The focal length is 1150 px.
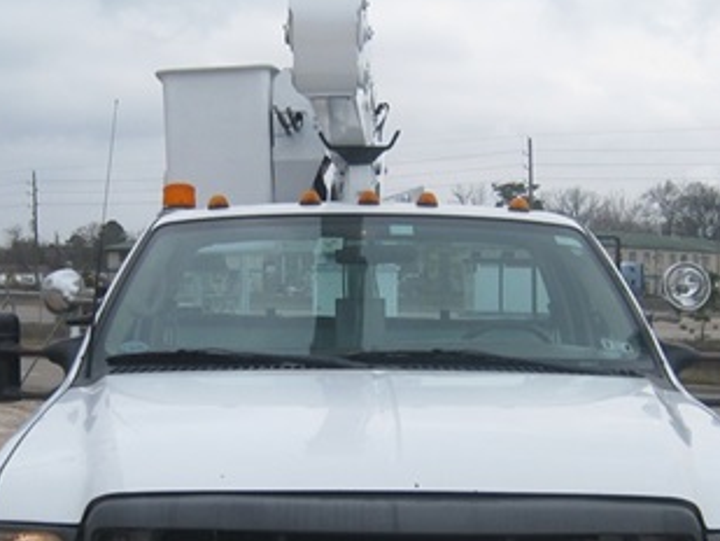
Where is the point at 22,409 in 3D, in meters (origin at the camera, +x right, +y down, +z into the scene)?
(-5.09, 2.08, 16.95)

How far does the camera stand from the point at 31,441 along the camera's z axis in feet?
9.41

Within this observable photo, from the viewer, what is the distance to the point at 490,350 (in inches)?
147

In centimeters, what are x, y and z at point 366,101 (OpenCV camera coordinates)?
(4, -110, 768)

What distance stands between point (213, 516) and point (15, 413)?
48.2 feet

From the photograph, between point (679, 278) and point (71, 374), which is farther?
point (679, 278)

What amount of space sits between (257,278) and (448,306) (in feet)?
2.19

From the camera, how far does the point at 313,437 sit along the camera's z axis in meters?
2.68

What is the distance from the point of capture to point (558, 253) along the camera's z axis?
4.26 meters

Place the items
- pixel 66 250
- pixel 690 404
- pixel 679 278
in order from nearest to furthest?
1. pixel 690 404
2. pixel 679 278
3. pixel 66 250

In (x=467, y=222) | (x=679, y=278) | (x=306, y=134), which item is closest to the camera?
(x=467, y=222)

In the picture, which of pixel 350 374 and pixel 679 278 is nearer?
pixel 350 374

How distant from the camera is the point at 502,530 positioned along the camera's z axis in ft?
7.86

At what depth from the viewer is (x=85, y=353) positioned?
12.3ft

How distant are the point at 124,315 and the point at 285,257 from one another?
1.98 ft

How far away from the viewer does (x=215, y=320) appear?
386 cm

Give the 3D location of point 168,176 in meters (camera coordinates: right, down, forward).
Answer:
(-1.27, -0.62, 7.66)

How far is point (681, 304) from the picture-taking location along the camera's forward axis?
5175 mm

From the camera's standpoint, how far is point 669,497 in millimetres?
2501

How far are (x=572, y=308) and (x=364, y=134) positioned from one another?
11.9ft

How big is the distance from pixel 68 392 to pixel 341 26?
3788mm

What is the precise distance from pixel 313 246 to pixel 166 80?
383 centimetres

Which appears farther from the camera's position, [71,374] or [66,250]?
[66,250]
